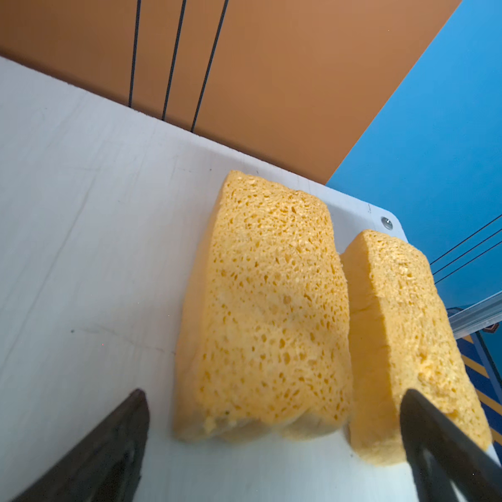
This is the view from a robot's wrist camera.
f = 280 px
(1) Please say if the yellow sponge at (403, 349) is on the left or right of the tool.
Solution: right
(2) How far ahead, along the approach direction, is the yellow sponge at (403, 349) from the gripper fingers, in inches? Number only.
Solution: 1.3
